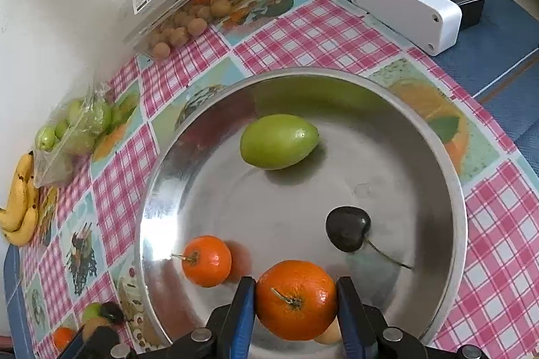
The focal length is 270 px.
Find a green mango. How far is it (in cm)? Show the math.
Pixel: (278, 140)
Endpoints: (240, 141), (318, 141)
Size in the image = 318 - 240 = 78 px
Physical size ≈ 5.4 cm
Distance = focal length · physical size / size in the image = 270 · 5.4 / 78 = 18.7 cm
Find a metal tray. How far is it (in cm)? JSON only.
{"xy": [378, 158], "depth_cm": 17.7}
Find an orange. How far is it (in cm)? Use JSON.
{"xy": [295, 295], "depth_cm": 10.7}
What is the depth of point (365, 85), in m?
0.159
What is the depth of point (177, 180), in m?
0.214
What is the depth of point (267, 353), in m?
0.176
